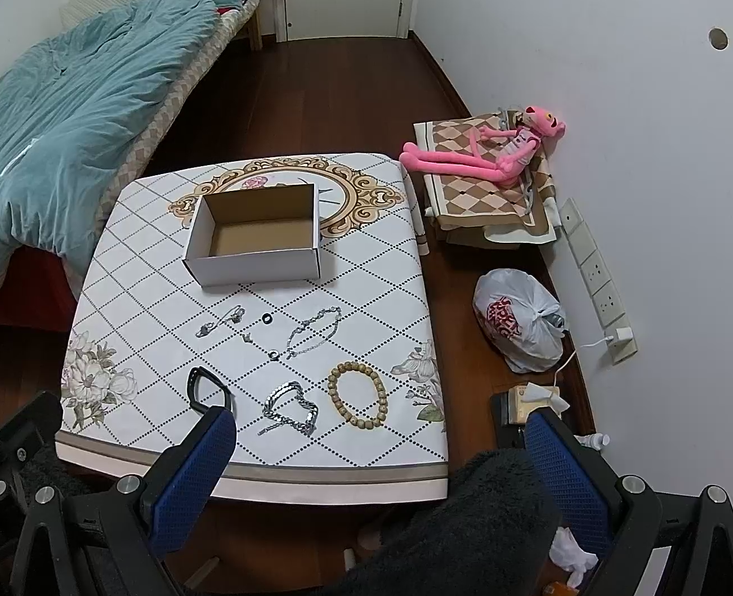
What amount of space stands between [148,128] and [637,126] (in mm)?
1144

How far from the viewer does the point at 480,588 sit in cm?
24.6

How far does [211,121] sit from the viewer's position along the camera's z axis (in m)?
1.404

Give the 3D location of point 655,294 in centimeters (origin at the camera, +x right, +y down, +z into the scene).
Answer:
(59.1, -1.3, 53.3)

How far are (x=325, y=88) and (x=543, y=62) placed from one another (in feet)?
3.779

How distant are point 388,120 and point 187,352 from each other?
1.372 metres

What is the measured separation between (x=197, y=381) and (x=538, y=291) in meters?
0.792

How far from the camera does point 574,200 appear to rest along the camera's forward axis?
0.781 metres

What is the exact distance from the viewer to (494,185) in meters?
0.930

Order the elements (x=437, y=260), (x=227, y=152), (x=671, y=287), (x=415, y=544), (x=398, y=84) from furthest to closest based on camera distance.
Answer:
(x=398, y=84), (x=227, y=152), (x=437, y=260), (x=671, y=287), (x=415, y=544)

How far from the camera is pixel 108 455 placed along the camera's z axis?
1.115 feet

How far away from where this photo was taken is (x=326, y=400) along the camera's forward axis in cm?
40.2

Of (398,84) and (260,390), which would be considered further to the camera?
(398,84)

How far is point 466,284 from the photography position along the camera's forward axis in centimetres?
100.4

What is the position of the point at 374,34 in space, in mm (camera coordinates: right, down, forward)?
(34, -1914, 1992)

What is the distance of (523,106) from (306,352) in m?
1.044

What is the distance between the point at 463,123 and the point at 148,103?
0.947 meters

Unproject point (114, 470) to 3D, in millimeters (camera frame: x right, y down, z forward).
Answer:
(-343, 226, 331)

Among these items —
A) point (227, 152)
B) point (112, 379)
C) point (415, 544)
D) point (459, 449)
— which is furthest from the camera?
point (227, 152)

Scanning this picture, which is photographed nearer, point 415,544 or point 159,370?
point 415,544

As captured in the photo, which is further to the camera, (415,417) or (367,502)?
(415,417)

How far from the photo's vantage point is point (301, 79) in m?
1.620

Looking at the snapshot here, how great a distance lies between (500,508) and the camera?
0.978ft
